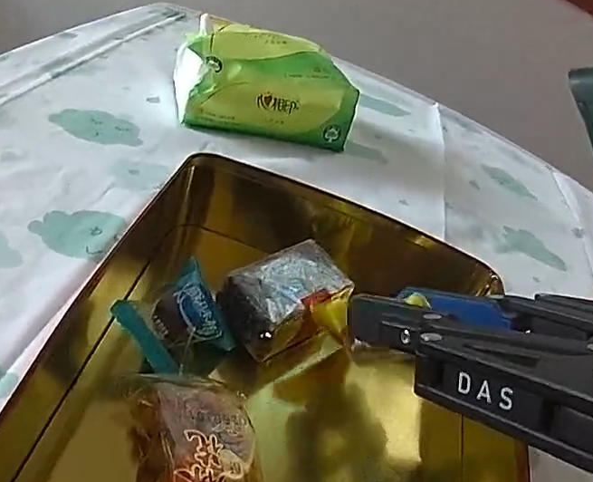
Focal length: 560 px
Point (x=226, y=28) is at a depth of 435mm.
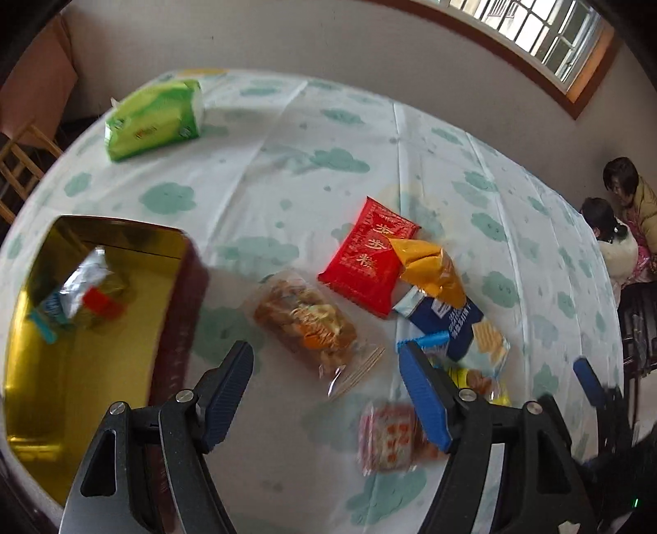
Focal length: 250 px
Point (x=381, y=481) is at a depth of 142mm.
